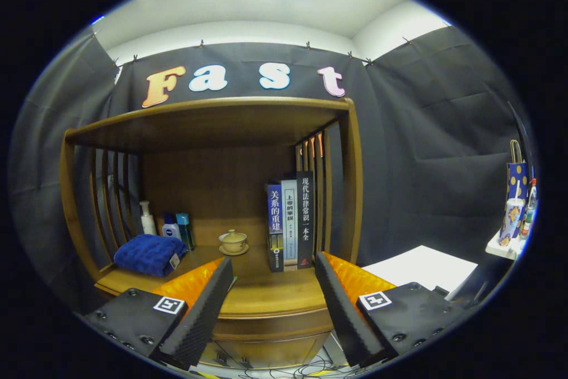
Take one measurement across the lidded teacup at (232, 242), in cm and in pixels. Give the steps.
Real size ≈ 8.1 cm
Edges: (219, 242), (247, 242)
Size in pixels = 247 - 219 = 28 px
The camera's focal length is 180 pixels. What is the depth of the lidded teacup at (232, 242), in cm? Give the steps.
Depth = focal length · real size / size in pixels = 180 · 8.1 / 28 = 52.1 cm
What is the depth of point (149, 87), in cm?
71.5
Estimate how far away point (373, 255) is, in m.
0.829
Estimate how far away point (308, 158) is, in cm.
45.0
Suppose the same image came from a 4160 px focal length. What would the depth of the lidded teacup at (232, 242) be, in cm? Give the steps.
Depth = focal length · real size / size in pixels = 4160 · 8.1 / 28 = 1203.4 cm
